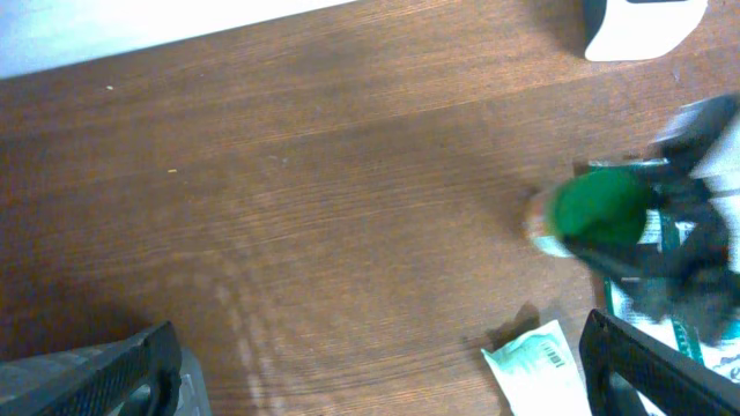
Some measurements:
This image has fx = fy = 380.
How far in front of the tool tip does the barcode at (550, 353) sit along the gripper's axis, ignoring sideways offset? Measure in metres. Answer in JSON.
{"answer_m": 0.180}
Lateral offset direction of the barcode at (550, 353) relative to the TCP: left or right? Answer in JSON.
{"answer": "right"}
